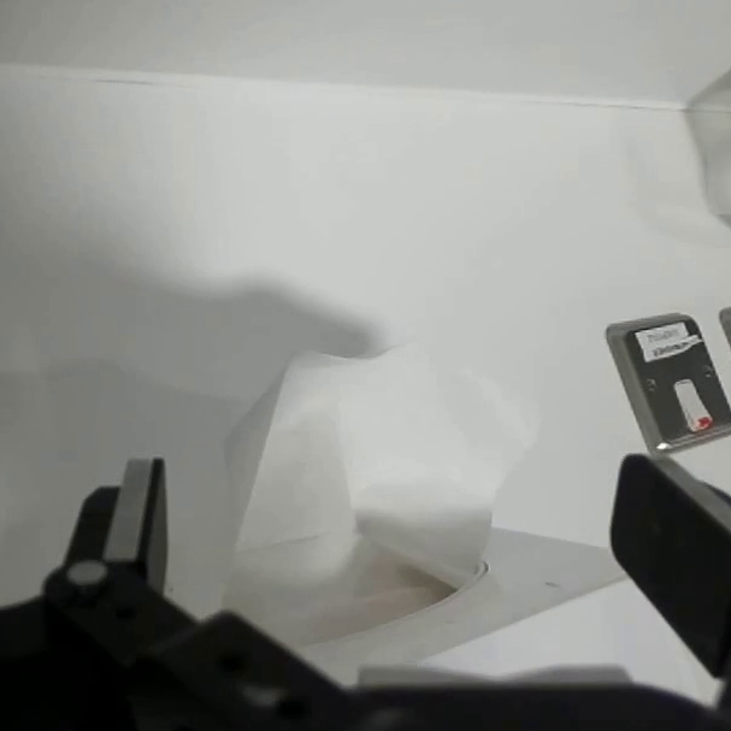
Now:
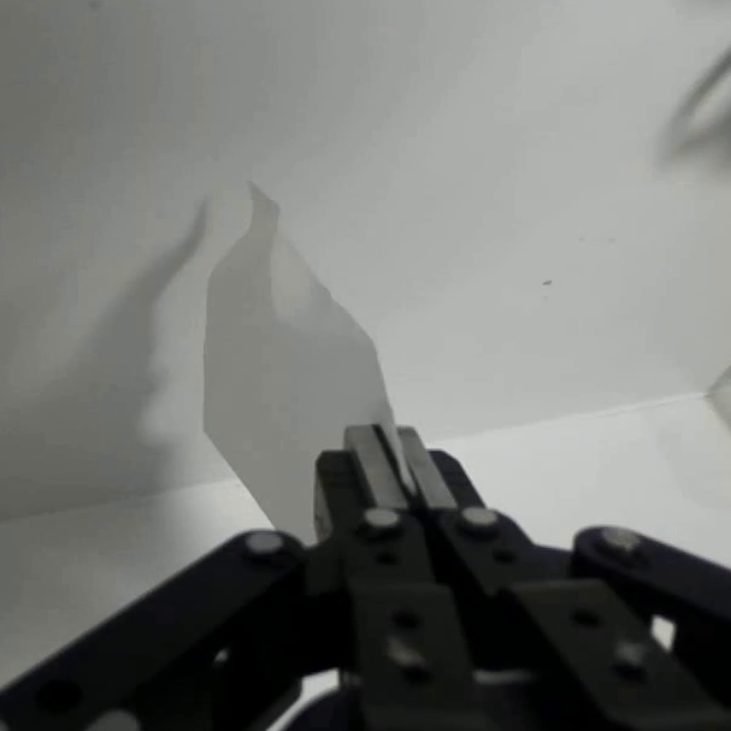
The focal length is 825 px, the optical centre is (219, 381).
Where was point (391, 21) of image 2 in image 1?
out of view
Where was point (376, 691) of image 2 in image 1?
on the gripper
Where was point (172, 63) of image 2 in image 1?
out of view
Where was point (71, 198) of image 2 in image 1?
out of view
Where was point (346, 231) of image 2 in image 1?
out of view
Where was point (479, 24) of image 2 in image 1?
out of view
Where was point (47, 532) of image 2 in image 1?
out of view
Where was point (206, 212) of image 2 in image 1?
out of view
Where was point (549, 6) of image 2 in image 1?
out of view
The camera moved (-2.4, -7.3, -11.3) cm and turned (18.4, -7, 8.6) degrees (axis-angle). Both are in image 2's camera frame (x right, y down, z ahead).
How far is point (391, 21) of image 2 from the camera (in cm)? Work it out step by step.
In image 1: out of view, so can't triangulate
Depth by eye ≈ 29.7 cm
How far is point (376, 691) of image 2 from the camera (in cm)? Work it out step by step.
In image 1: it moves with the camera, so can't triangulate
Depth by eye ≈ 8.3 cm
